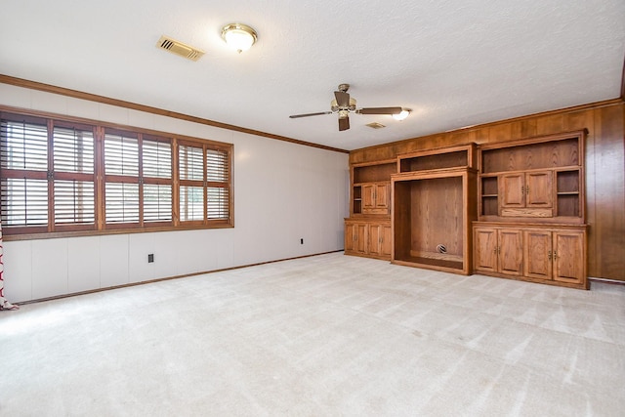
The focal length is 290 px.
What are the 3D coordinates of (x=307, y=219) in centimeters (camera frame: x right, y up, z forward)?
(-13, -25, 682)

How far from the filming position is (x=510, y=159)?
519cm

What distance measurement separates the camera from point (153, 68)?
10.6 ft

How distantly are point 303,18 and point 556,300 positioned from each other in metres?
4.32

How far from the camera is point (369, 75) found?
3.39 meters

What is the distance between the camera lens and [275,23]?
96.5 inches

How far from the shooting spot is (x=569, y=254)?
13.7ft

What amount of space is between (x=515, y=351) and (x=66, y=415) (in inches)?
122

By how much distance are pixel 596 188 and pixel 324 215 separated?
4.92 metres

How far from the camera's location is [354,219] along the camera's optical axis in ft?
23.0

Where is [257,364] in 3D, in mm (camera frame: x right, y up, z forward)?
(-410, -1162, 2152)

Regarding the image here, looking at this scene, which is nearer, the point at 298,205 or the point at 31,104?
the point at 31,104

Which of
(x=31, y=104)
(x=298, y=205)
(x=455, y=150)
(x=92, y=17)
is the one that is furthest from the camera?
(x=298, y=205)

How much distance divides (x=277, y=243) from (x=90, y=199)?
3321 mm

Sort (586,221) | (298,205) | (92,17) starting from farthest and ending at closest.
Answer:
(298,205) → (586,221) → (92,17)

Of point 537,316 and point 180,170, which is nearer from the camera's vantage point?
point 537,316

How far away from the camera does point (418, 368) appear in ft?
6.88

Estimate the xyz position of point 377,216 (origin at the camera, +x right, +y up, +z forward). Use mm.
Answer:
(1529, -184, 6816)

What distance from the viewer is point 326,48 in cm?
282

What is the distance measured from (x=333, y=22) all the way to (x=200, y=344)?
2.95 metres

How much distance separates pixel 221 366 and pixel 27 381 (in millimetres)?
1260

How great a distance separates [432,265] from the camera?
5.39 meters
